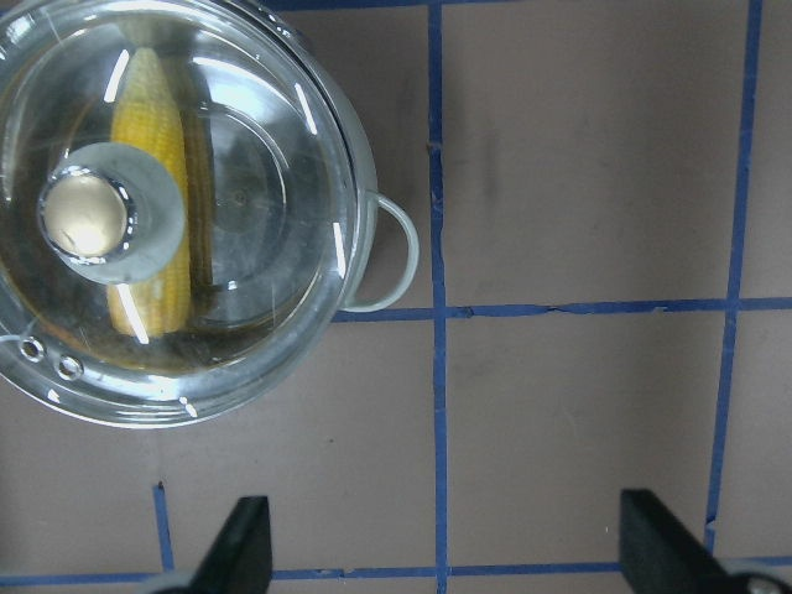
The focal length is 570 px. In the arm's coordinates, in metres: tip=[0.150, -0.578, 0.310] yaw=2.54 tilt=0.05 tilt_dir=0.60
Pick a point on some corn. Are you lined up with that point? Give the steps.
Corn: at (146, 123)
Going straight down, the gripper lands at: (421, 317)
Error right in the image ≈ -0.170 m
Error up in the image ≈ 0.142 m
Image right, in the arm's axes = (cos(yaw), sin(yaw)) = (cos(2.54), sin(2.54)) = (-0.824, 0.566)
Image up, in the arm's axes = (-sin(yaw), cos(yaw)) = (-0.566, -0.824)
Move = error right · image right + error up · image up = -0.170 · (-0.824, 0.566) + 0.142 · (-0.566, -0.824) = (0.060, -0.213) m
Target = tip + move = (0.150, -0.578) + (0.060, -0.213) = (0.210, -0.791) m
Length of the move = √(0.060² + (-0.213)²) = 0.221 m
Lined up (within 0.02 m)? 0.221 ≥ 0.02, so no
